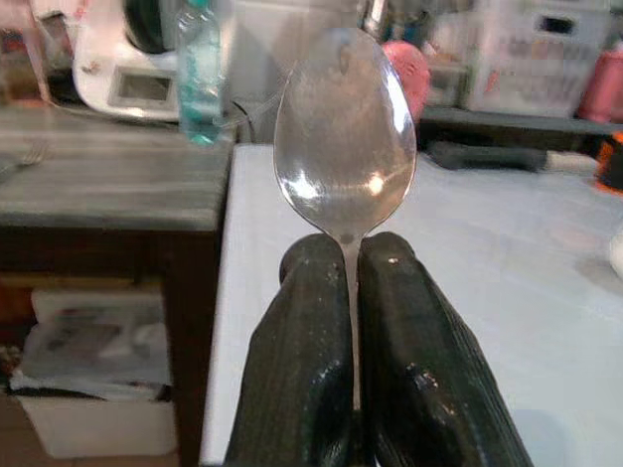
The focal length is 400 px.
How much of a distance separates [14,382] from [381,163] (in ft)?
3.25

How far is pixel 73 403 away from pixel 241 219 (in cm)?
71.3

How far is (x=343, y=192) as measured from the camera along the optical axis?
11.6 centimetres

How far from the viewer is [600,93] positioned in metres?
0.76

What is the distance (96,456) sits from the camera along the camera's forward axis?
88.7 cm

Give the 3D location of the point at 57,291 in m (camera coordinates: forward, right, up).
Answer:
(0.885, -0.568, -0.130)

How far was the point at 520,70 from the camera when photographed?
0.72 meters

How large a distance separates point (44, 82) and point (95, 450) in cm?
78.3

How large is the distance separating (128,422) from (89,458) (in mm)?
118

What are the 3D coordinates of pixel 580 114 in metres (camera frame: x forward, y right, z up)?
(0.786, 0.532, 0.235)

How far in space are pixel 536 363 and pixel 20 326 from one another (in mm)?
992

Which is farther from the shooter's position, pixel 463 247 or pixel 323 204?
pixel 463 247

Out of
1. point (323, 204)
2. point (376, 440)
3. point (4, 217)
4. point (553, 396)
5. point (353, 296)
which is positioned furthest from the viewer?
point (4, 217)

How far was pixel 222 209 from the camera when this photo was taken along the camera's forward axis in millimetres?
465

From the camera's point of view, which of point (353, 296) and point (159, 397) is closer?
point (353, 296)

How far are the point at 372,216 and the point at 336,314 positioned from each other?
52 millimetres

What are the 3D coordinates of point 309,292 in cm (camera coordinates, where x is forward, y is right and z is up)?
(7.0, 0.0, -1.0)

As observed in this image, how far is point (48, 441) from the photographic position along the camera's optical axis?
0.86 meters

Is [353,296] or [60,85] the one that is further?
[60,85]

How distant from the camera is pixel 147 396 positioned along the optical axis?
86.1 centimetres

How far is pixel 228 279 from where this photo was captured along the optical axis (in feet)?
1.00

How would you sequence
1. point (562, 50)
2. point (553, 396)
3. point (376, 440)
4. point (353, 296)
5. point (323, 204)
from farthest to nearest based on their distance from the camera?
point (562, 50), point (553, 396), point (323, 204), point (353, 296), point (376, 440)

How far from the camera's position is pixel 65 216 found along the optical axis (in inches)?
15.72
